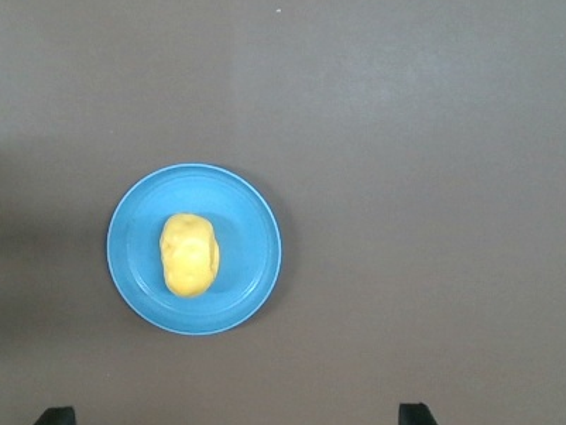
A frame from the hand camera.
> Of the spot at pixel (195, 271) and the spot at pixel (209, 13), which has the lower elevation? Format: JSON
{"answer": "spot at pixel (209, 13)"}
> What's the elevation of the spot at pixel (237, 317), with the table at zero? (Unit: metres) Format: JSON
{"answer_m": 0.018}
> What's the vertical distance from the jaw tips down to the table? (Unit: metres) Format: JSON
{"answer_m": 0.474}
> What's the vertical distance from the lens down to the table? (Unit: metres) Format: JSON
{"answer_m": 0.627}
